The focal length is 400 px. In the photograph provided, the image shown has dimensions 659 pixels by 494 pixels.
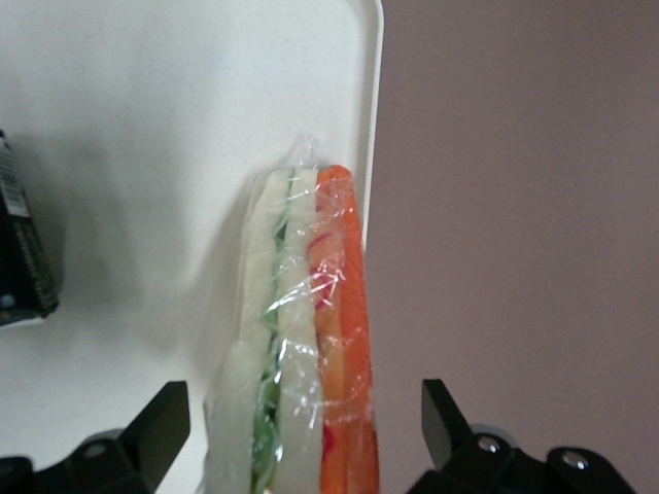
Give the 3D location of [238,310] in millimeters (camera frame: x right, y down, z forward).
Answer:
(-36, 24, 149)

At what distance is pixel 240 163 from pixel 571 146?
0.234 meters

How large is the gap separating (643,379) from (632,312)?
5.7 centimetres

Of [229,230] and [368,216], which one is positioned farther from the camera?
[368,216]

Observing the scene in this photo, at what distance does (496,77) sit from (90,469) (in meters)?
0.280

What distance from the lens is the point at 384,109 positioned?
0.224 meters

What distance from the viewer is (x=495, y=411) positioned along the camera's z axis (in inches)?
10.26

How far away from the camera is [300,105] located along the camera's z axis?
0.673 ft

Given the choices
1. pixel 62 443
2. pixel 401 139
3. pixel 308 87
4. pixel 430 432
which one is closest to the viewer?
pixel 430 432

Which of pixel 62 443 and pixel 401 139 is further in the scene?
pixel 401 139

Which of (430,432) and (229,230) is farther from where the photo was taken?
(229,230)

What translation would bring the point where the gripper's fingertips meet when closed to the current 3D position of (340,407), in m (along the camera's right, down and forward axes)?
(0.012, 0.001, -0.019)

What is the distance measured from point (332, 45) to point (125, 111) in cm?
10.9

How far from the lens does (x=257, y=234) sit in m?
0.159

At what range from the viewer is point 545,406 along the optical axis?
278mm

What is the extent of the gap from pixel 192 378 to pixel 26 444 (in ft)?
0.224

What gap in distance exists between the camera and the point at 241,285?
0.502ft

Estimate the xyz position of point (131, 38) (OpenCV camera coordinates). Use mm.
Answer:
(-91, -94, 176)

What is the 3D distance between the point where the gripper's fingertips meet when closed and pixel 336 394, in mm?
21

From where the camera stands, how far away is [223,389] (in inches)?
5.19

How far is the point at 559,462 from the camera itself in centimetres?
8.8

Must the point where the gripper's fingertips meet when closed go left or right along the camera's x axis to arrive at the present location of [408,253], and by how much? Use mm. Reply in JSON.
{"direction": "right", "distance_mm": 53}

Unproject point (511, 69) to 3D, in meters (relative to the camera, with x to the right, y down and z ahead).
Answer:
(0.116, -0.117, 0.258)

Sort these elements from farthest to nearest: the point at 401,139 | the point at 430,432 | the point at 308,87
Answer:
the point at 401,139 → the point at 308,87 → the point at 430,432

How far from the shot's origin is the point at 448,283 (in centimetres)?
24.4

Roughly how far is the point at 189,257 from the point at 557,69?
27.2 cm

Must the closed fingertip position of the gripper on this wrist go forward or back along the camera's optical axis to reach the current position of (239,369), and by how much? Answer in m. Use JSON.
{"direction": "back", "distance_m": 0.022}
